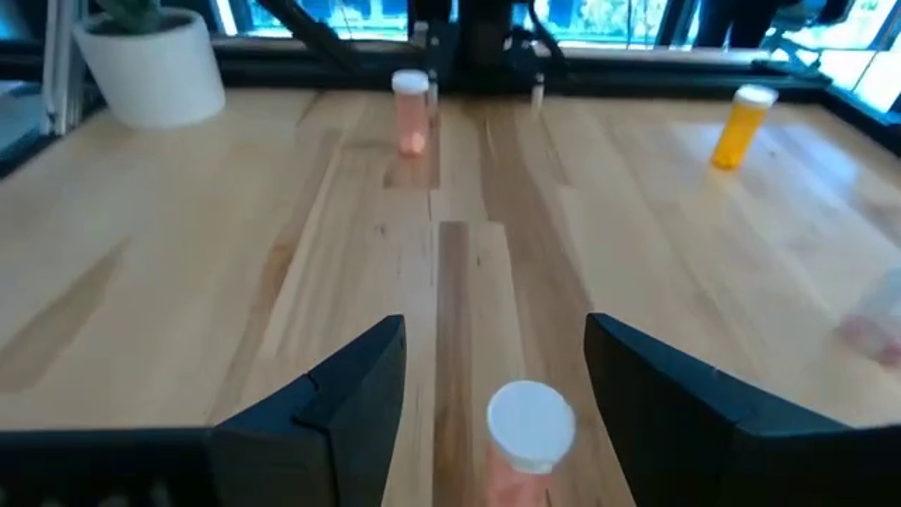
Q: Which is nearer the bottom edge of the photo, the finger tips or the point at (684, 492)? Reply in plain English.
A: The point at (684, 492) is closer to the bottom edge than the finger tips.
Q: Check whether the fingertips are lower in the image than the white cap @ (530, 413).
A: No.
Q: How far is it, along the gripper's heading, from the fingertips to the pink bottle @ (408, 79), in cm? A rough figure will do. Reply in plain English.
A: Around 27 cm to go.
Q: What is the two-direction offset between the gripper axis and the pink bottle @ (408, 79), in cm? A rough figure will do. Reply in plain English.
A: You'd go 5 cm left and 6 cm up.
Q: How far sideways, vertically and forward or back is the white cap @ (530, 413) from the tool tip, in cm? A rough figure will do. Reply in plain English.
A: Shift 1 cm right, 4 cm down and 1 cm forward.
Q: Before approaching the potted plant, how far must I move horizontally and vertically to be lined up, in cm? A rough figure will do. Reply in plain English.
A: Go 26 cm left and 8 cm up.
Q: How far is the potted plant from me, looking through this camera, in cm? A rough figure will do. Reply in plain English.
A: It's about 35 cm away.
